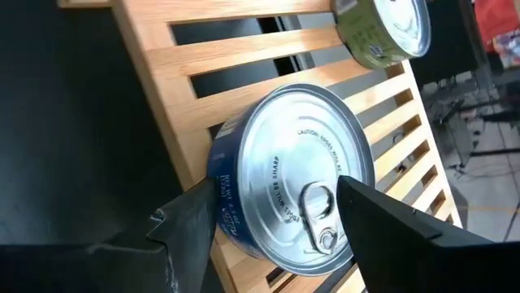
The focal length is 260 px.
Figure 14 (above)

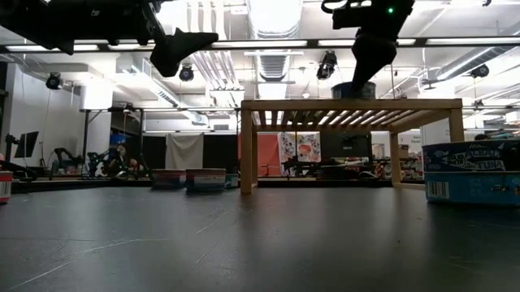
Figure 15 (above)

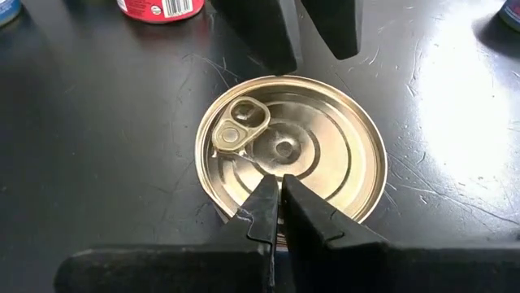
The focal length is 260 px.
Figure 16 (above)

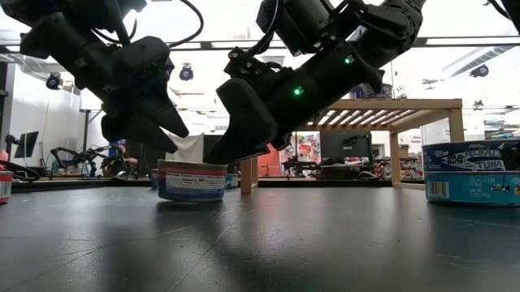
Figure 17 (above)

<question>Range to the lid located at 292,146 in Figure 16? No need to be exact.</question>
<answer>It's 122 mm away.</answer>
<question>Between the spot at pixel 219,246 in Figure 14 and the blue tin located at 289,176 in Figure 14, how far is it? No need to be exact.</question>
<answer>It comes to 50 mm.</answer>
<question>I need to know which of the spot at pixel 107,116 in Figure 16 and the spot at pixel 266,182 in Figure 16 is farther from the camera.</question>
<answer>The spot at pixel 107,116 in Figure 16 is the farther one.</answer>
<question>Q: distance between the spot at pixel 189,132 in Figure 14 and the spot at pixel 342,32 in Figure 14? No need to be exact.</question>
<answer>They're about 142 mm apart.</answer>
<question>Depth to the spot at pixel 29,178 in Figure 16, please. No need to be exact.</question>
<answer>It's about 136 mm away.</answer>
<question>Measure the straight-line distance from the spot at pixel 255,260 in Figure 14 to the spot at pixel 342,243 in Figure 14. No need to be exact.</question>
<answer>About 46 mm.</answer>
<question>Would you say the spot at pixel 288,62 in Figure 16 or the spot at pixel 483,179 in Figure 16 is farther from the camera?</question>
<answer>Farther: the spot at pixel 483,179 in Figure 16</answer>
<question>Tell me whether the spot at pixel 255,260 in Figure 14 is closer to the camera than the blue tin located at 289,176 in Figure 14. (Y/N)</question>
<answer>N.</answer>
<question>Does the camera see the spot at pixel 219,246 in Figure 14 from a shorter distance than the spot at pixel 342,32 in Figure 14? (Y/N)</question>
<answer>Y.</answer>
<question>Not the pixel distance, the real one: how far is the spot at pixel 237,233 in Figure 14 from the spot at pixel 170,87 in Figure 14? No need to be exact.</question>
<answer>approx 75 mm</answer>
